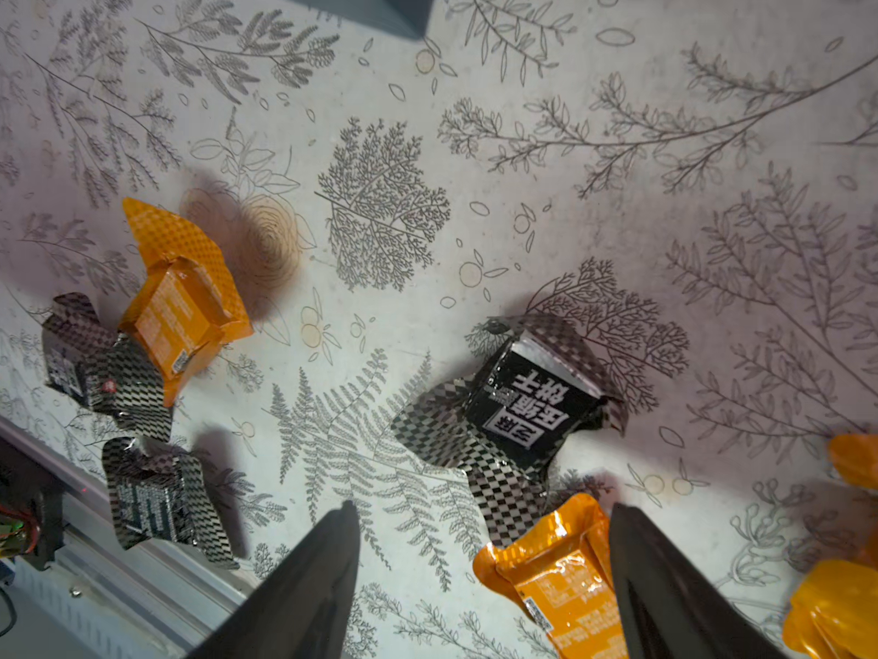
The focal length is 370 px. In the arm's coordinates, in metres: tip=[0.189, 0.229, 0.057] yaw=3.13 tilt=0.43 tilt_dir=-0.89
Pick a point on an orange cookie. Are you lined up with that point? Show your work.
Orange cookie: at (559, 576)
Where the gripper would land: (510, 466)
Error right in the picture ≈ 0.017 m
Error up in the picture ≈ -0.035 m
Picture right, in the arm's axes = (cos(yaw), sin(yaw)) = (cos(3.13), sin(3.13)) = (-1.000, 0.012)
Picture up, in the arm's axes = (-sin(yaw), cos(yaw)) = (-0.012, -1.000)
Move = error right × picture right + error up × picture up = 0.017 × (-1.000, 0.012) + (-0.035) × (-0.012, -1.000) = (-0.017, 0.035) m
Goal = tip + move = (0.189, 0.229) + (-0.017, 0.035) = (0.172, 0.264) m
Length of the move = √((-0.017)² + 0.035²) = 0.039 m
Lined up (within 0.02 m)? 0.039 ≥ 0.02, so no
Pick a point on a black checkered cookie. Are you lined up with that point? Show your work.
Black checkered cookie: at (530, 411)
Where the gripper would land: (510, 466)
Error right in the picture ≈ 0.007 m
Error up in the picture ≈ 0.021 m
Picture right, in the arm's axes = (cos(yaw), sin(yaw)) = (cos(3.13), sin(3.13)) = (-1.000, 0.012)
Picture up, in the arm's axes = (-sin(yaw), cos(yaw)) = (-0.012, -1.000)
Move = error right × picture right + error up × picture up = 0.007 × (-1.000, 0.012) + 0.021 × (-0.012, -1.000) = (-0.007, -0.021) m
Goal = tip + move = (0.189, 0.229) + (-0.007, -0.021) = (0.182, 0.208) m
Length of the move = √((-0.007)² + (-0.021)²) = 0.022 m
Lined up (within 0.02 m)? 0.022 ≥ 0.02, so no
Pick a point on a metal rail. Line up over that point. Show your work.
Metal rail: at (97, 570)
Where the gripper would land: (510, 466)
Error right in the picture ≈ -0.295 m
Error up in the picture ≈ -0.133 m
Picture right, in the arm's axes = (cos(yaw), sin(yaw)) = (cos(3.13), sin(3.13)) = (-1.000, 0.012)
Picture up, in the arm's axes = (-sin(yaw), cos(yaw)) = (-0.012, -1.000)
Move = error right × picture right + error up × picture up = -0.295 × (-1.000, 0.012) + (-0.133) × (-0.012, -1.000) = (0.297, 0.129) m
Goal = tip + move = (0.189, 0.229) + (0.297, 0.129) = (0.486, 0.358) m
Length of the move = √(0.297² + 0.129²) = 0.324 m
Lined up before the move (within 0.02 m)? 0.324 ≥ 0.02, so no
